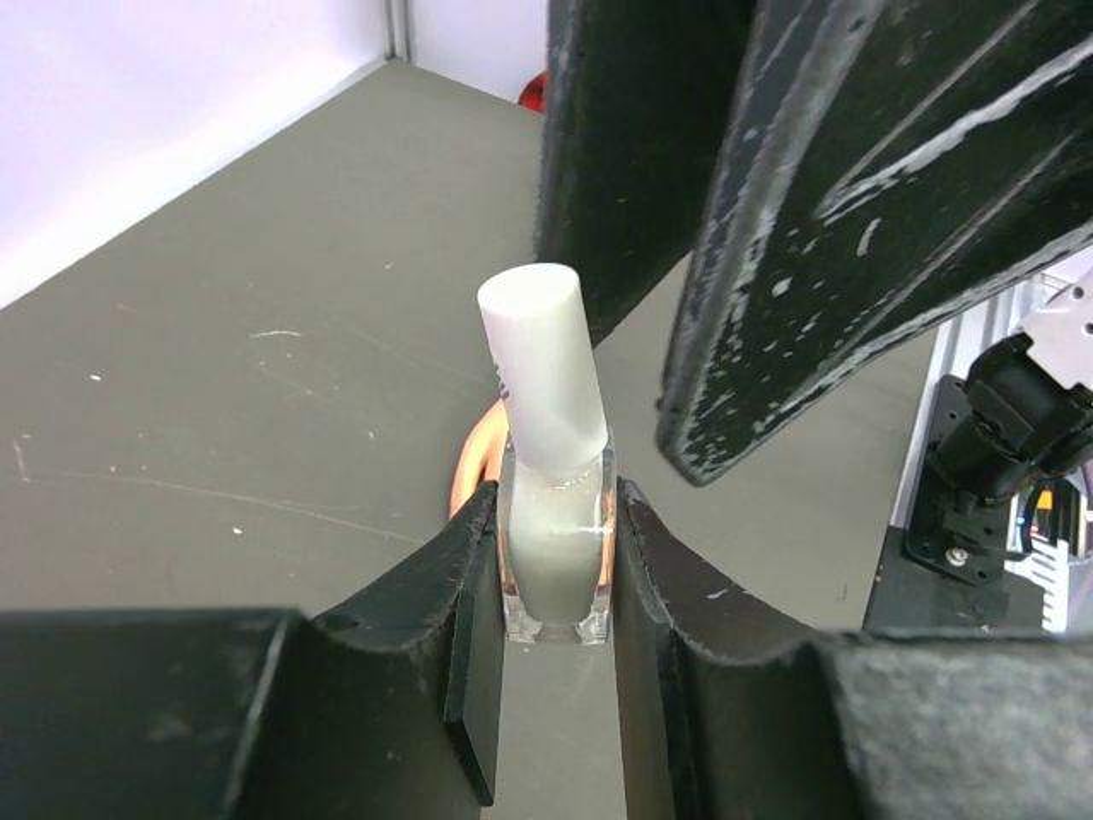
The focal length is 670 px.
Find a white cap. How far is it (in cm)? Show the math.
Location: (533, 308)
Edge pixels: (499, 378), (591, 357)
Size in pixels = sqrt((591 - 499)^2 + (378 - 357)^2) = 94 px
Actual size ≈ 1.4 cm
Distance from the camera = focal length * actual size / size in pixels = 670 * 1.4 / 94 = 10.0 cm
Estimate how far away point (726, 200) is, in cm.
7.2
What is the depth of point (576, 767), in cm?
38.5
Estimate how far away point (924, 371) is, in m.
0.600
